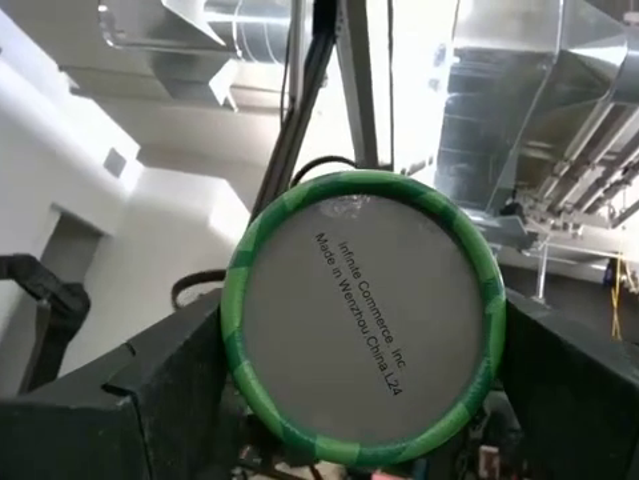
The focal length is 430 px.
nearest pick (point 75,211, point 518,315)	Point 518,315.
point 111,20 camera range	7.7 feet.
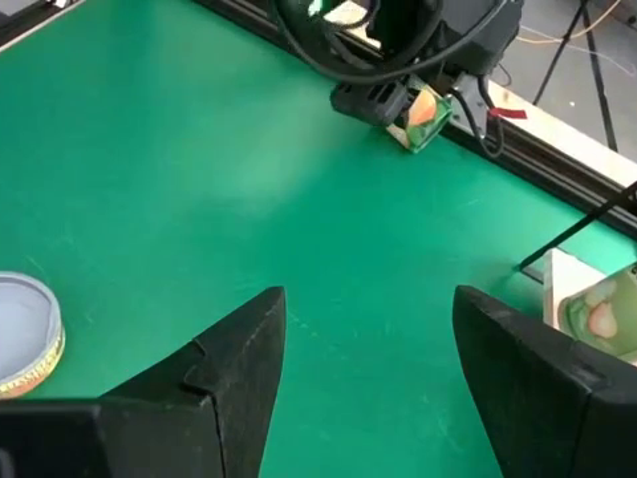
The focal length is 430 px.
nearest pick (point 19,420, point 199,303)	Point 19,420.
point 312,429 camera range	0.9 feet.
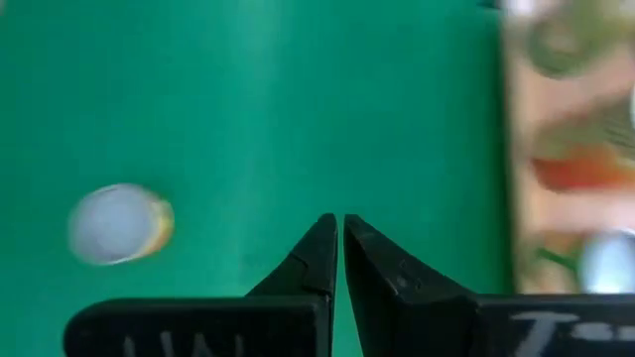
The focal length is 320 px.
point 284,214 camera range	1.0 feet.
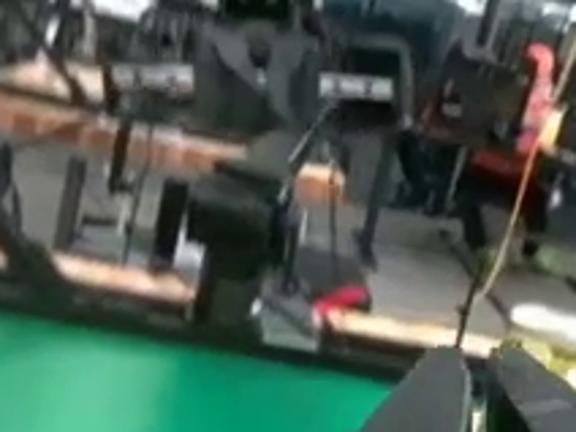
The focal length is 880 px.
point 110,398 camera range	2.1 feet.
